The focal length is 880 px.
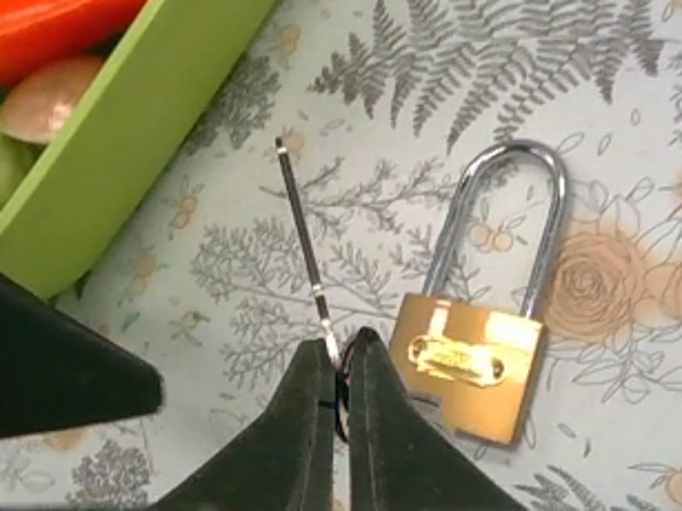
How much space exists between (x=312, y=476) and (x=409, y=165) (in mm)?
288

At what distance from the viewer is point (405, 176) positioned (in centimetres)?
36.9

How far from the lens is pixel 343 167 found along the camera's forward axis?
1.264 ft

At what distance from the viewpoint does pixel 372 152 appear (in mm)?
381

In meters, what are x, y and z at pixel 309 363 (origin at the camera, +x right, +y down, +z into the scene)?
(-0.005, 0.016, 0.132)

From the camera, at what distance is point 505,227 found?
0.340 m

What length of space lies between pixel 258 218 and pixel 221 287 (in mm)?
36

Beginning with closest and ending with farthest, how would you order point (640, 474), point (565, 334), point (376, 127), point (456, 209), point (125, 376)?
point (125, 376) < point (640, 474) < point (565, 334) < point (456, 209) < point (376, 127)

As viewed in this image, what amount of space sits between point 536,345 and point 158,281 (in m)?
0.190

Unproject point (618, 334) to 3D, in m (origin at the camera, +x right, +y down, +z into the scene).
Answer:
(0.098, 0.028, 0.307)

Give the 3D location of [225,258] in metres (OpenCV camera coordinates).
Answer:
(-0.053, 0.001, 0.400)

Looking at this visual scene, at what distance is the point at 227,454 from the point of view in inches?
3.75

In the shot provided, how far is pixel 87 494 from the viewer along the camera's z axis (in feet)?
1.305

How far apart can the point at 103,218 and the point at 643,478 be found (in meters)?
0.260

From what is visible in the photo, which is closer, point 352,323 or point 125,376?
point 125,376

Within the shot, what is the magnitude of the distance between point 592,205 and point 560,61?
65mm

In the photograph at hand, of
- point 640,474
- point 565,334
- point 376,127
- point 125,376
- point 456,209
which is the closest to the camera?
point 125,376

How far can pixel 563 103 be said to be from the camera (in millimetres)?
344

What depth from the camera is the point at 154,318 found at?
0.410 m

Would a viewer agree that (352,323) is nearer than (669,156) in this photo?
No

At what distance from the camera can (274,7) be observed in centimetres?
43.4

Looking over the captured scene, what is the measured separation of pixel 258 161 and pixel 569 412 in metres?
0.185

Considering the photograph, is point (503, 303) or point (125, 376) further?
point (503, 303)
